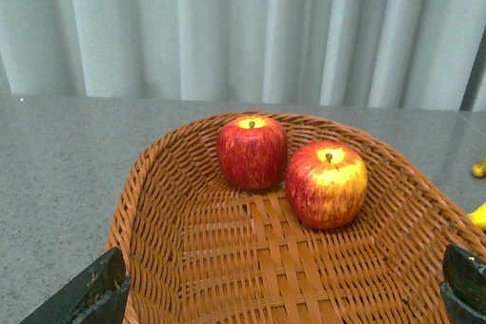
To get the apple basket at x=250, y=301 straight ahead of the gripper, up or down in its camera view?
down
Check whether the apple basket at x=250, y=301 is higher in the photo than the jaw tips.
no
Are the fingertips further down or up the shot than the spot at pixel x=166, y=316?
up
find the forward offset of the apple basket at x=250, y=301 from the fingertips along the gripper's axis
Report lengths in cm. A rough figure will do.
10 centimeters
